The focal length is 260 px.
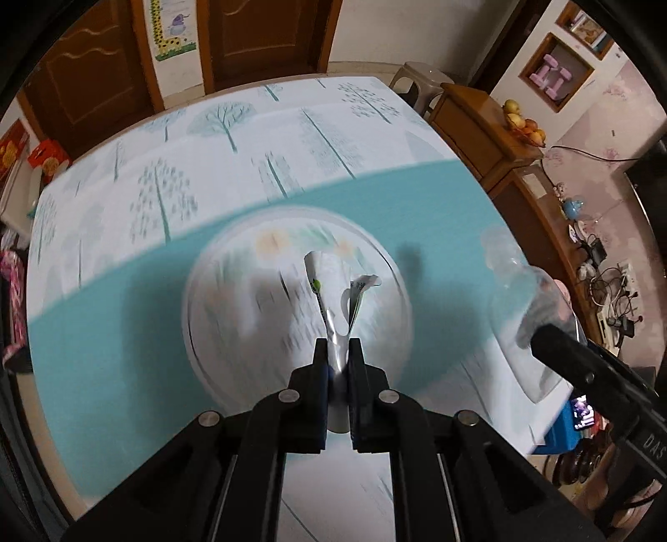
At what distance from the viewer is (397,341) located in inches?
8.47

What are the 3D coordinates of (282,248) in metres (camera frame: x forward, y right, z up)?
(0.226, -0.044, 0.030)

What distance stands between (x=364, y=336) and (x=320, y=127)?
0.863 feet

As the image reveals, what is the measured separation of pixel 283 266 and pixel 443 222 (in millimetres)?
184

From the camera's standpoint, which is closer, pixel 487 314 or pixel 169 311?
pixel 169 311

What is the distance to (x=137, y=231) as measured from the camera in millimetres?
208

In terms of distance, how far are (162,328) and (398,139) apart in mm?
359

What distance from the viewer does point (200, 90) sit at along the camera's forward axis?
45.96 inches

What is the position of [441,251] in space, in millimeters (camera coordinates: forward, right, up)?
(254, 116, 32)

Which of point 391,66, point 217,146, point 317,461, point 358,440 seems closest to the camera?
point 358,440

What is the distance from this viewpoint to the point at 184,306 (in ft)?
0.64

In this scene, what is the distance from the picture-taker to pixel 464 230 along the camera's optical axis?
27.1 centimetres

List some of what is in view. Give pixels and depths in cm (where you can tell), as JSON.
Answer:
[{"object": "bottle", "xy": [513, 283]}, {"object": "table", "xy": [125, 333], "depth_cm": 17.5}, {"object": "round clear plate", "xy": [217, 317]}]

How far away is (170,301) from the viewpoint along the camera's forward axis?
0.636 feet

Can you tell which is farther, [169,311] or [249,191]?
[249,191]

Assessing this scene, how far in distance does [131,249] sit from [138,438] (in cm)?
18.3

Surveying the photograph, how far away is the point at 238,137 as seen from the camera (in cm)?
26.7

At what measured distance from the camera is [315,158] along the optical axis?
271mm
